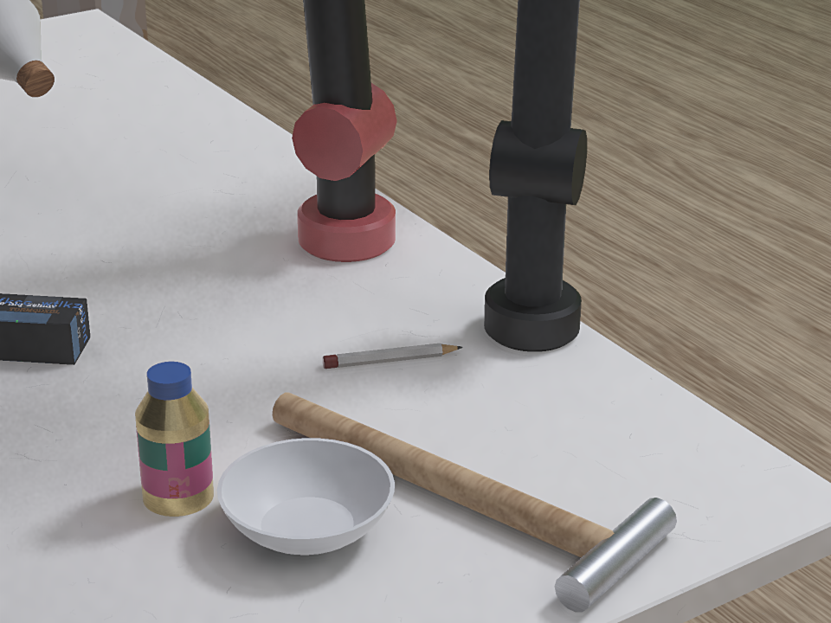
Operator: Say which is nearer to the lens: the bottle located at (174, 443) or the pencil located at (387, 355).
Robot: bottle
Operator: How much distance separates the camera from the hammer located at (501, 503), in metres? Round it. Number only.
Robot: 1.1
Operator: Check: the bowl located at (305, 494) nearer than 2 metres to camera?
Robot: Yes
